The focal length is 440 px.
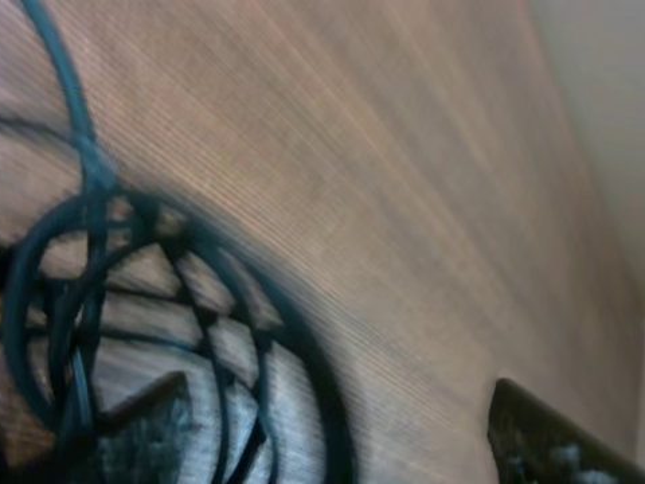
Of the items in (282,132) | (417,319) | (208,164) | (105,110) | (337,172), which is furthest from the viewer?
(417,319)

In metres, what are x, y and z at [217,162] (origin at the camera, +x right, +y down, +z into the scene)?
(-0.037, -0.029, 0.158)

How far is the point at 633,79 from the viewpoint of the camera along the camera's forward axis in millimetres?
398

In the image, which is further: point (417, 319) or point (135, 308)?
point (417, 319)

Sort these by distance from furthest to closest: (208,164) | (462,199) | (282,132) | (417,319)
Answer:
(462,199)
(417,319)
(282,132)
(208,164)

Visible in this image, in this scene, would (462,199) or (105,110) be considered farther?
(462,199)

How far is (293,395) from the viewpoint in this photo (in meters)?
0.179

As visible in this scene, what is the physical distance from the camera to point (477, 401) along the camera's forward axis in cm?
29.0

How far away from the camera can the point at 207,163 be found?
155mm

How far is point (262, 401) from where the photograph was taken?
169 mm

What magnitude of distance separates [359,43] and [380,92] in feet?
0.085

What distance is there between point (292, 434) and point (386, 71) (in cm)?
18.2

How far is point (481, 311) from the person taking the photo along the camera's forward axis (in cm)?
29.9

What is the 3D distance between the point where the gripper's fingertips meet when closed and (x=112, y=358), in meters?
0.076

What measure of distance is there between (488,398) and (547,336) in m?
0.126

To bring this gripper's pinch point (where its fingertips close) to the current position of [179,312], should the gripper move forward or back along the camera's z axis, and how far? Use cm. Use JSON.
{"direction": "forward", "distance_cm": 5.2}

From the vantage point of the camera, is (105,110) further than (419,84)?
No

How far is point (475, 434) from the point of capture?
0.288 metres

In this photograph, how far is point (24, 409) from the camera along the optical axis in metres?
0.116

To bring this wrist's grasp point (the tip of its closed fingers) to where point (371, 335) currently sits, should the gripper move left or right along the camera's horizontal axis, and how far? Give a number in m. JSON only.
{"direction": "right", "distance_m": 0.020}

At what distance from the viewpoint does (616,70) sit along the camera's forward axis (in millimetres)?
397

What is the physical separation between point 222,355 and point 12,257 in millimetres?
71

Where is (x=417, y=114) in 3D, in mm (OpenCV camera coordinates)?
(55, -73, 248)

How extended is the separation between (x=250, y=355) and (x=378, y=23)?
17.6 centimetres

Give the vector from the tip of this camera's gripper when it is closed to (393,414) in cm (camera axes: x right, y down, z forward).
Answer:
(3.3, 5.6, 13.0)

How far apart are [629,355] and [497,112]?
540mm

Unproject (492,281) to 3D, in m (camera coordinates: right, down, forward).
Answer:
(0.124, 0.029, 0.312)
